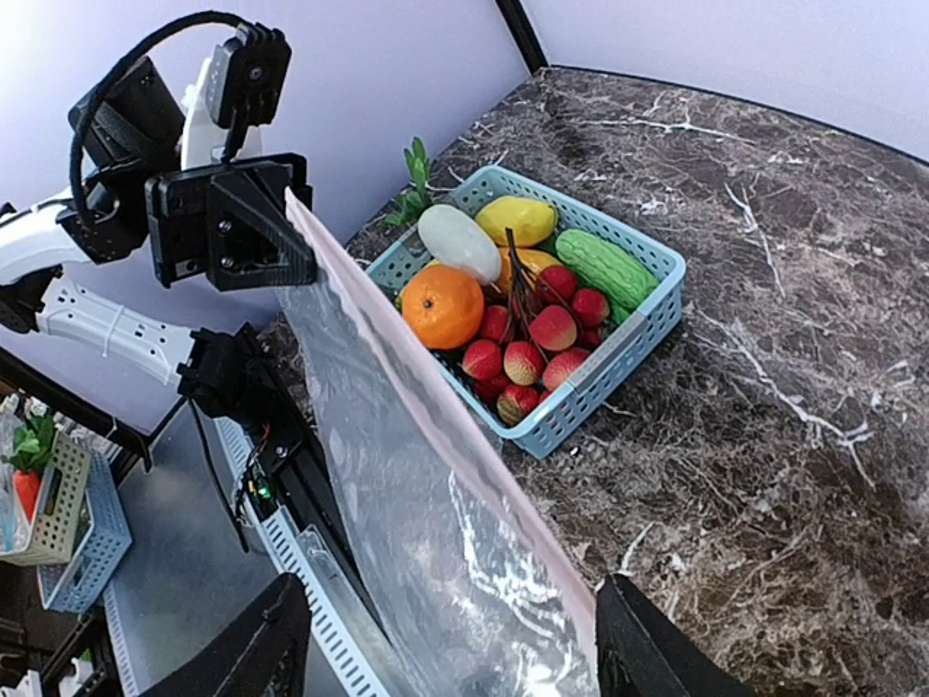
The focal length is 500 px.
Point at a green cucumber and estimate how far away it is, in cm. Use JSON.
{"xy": [601, 265], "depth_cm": 42.7}
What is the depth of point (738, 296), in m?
0.42
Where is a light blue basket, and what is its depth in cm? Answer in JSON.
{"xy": [562, 413], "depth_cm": 39.4}
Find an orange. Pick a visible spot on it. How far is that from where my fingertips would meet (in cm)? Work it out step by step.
Where the fingertips would meet: at (452, 601), depth ~ 9.4 cm
Orange: at (443, 301), depth ~ 41.2 cm
Forward = object depth - fingertip depth = 41.2 - 9.4 = 31.8 cm
Right of the fingertips ~ -0.6 cm
Down from the fingertips ~ -9.1 cm
Distance = sqrt(forward**2 + right**2 + down**2) = sqrt(31.8**2 + (-0.6)**2 + (-9.1)**2) = 33.1 cm
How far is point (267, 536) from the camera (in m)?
0.53
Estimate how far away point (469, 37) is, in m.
0.76
